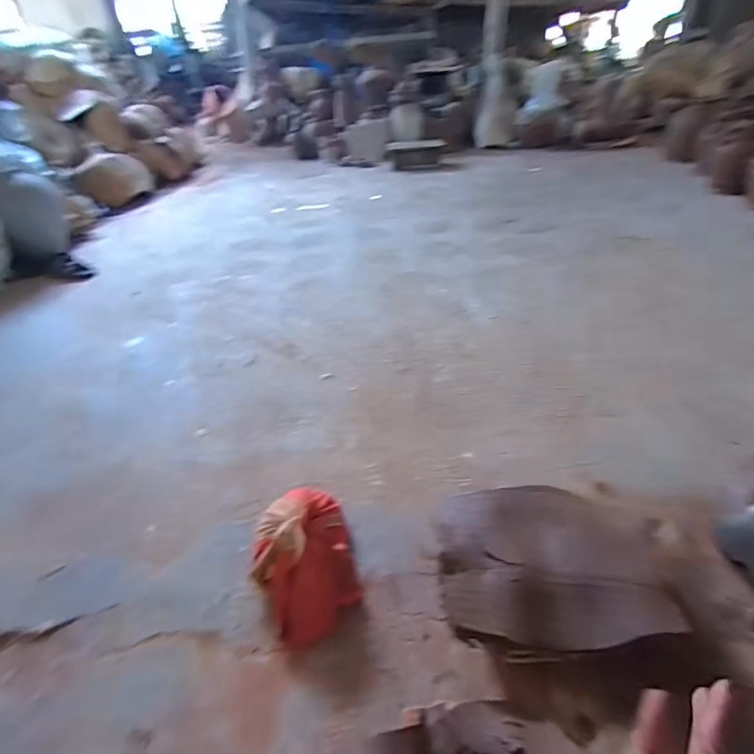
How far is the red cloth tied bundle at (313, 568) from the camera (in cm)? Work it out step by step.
Endpoints: (306, 486), (306, 648)
True span ≈ 27.3 cm
Span in pixels = 648 − 486 = 162 px
Focal length ≈ 430 px
Distance from the camera = focal length × true span ÷ span in pixels = 430 × 27.3 ÷ 162 = 72.5 cm
